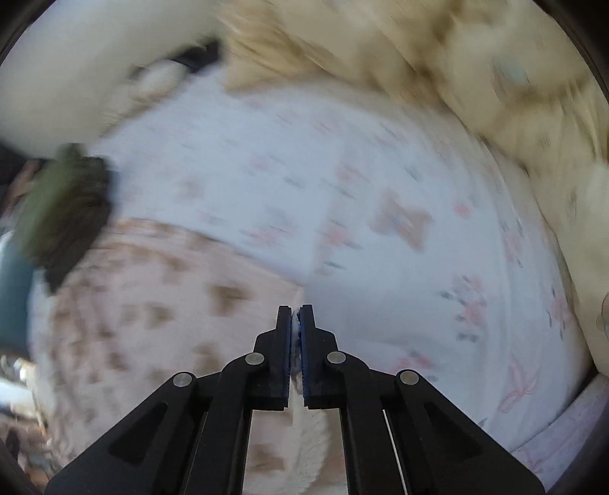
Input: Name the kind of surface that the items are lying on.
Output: A fabric-covered surface, like a bed
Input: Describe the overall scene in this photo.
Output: A black two-fingered gripper reaches in from the bottom of the view, with its fingertips at the edge of a pale pink cloth with brown markings. The cloth lies on a white floral sheet, with puffy cream-coloured fabric along the top and right. A dark green item and other blurry objects are on the left.
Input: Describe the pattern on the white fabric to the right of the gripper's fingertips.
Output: It has a print of small pink flowers with dark leaves, along with a butterfly and a bow.
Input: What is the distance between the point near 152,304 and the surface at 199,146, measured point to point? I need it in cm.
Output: 30 cm
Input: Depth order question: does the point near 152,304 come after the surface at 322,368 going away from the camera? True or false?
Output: true
